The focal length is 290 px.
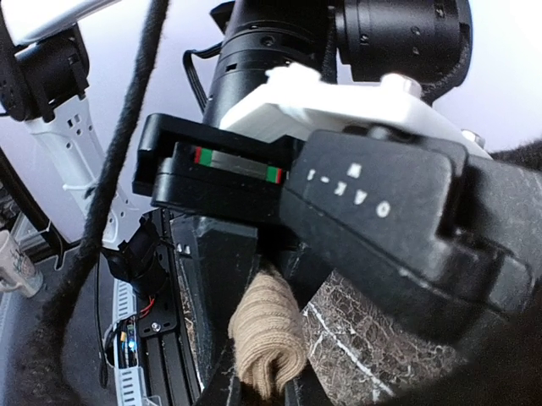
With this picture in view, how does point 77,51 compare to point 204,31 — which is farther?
point 204,31

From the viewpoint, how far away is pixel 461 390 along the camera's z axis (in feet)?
0.817

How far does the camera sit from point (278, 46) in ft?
0.370

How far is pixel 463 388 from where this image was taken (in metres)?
0.250

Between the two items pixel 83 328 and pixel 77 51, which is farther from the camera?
pixel 83 328

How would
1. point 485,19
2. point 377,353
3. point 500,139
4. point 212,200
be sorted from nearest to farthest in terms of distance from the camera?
point 212,200
point 377,353
point 485,19
point 500,139

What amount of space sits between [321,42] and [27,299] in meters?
0.725

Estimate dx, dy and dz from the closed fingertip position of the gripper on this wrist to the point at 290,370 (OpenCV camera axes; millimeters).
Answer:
(7, -7, -24)

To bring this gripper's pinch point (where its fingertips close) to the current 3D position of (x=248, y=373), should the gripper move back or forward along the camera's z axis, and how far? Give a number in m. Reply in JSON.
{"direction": "back", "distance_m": 0.026}

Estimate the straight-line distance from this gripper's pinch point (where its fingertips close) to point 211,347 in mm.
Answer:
20

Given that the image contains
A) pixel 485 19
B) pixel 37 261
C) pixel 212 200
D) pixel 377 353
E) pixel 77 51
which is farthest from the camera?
pixel 37 261

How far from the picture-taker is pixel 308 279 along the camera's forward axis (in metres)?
0.101

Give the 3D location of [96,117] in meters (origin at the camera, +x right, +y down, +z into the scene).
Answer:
(-0.320, -0.167, 0.480)

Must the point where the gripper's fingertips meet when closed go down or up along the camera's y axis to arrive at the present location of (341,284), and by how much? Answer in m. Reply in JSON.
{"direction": "down", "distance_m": 0.069}

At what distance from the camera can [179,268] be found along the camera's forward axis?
485 mm

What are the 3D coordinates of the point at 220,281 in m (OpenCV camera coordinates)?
(-0.014, 0.025, 0.090)

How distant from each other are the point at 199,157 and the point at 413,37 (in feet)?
0.332

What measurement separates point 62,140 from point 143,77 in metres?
0.236

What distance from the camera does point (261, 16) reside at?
0.113 m

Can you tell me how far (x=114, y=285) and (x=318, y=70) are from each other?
1.702 ft

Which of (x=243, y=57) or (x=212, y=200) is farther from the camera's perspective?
(x=243, y=57)

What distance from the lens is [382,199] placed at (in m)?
0.034

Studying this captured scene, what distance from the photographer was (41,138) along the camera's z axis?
236 mm

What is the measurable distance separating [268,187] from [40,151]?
57.9cm

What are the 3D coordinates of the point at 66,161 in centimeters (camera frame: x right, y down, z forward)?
(-21.2, -4.5, 26.3)

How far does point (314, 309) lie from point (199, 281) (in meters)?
0.338

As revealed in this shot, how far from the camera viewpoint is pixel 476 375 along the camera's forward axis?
25.5 cm
